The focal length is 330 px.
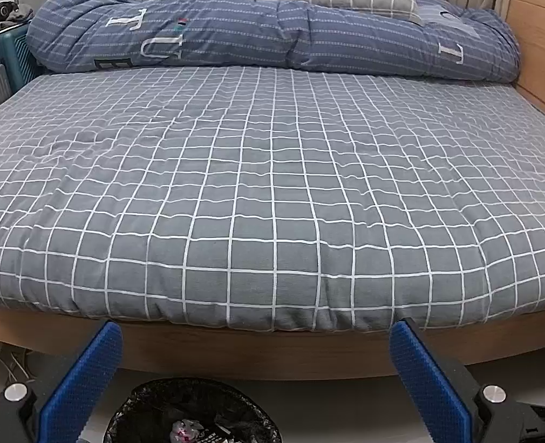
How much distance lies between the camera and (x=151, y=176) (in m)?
0.481

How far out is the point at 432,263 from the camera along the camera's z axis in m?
0.371

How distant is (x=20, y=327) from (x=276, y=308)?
460mm

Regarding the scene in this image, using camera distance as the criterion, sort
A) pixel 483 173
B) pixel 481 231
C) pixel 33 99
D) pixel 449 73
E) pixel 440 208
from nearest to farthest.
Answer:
1. pixel 481 231
2. pixel 440 208
3. pixel 483 173
4. pixel 33 99
5. pixel 449 73

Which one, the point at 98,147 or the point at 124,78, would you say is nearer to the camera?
the point at 98,147

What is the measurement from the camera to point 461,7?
1114 millimetres

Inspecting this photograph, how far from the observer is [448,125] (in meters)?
0.691

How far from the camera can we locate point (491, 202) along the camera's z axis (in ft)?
1.494

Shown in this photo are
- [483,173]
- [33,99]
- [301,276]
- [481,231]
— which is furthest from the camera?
[33,99]

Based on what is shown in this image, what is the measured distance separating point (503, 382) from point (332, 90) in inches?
37.93

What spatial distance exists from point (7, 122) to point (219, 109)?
2.043ft

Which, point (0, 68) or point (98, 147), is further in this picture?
point (0, 68)

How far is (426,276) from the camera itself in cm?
36.1

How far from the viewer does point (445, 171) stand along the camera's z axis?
0.531 meters

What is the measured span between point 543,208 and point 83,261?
71.7cm

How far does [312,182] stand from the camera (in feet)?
1.555

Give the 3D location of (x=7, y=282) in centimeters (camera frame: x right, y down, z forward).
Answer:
(-35.9, 8.0, 34.2)

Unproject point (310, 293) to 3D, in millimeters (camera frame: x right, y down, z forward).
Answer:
(41, 78, 352)

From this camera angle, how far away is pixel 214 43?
0.913 m

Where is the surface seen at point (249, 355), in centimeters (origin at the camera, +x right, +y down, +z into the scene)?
(-3.1, 18.8, 44.3)

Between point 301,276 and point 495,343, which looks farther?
point 495,343

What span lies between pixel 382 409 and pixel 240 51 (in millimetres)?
1074

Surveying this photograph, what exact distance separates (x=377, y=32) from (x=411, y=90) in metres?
0.217
